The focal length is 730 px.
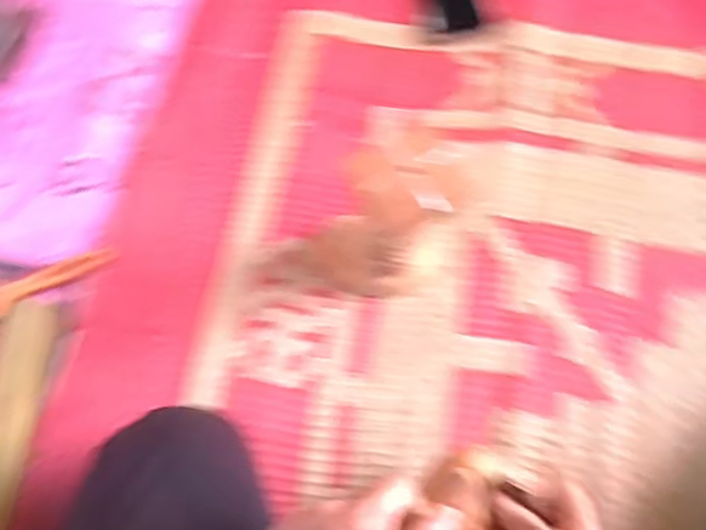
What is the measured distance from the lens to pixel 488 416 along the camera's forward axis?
2.089ft

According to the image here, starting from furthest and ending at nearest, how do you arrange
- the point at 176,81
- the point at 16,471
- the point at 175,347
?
the point at 176,81 → the point at 175,347 → the point at 16,471

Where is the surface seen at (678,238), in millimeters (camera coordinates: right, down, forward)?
(307, -24, 715)

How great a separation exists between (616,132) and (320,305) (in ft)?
1.171

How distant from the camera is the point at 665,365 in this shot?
0.654 m

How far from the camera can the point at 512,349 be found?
2.182ft

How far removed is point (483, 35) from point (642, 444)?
46.1 cm

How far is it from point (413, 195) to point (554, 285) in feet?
0.726

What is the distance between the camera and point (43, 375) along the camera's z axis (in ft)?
2.089

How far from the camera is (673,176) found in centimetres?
74.1

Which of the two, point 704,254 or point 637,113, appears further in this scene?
point 637,113

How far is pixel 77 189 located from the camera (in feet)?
2.382

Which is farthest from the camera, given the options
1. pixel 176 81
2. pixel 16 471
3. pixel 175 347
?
pixel 176 81

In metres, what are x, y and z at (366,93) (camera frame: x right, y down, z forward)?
(0.013, -0.179, 0.780)

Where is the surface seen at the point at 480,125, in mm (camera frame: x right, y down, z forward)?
(130, -142, 767)

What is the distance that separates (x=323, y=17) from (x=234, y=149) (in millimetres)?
195

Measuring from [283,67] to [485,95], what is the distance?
21.6 centimetres

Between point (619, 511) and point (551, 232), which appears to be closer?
point (619, 511)

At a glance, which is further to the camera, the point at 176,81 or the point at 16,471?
the point at 176,81

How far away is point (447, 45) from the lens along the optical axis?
0.817 metres

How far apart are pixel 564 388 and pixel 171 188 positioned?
415 mm

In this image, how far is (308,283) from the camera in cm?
68.4

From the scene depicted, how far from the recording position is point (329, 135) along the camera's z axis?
753 mm
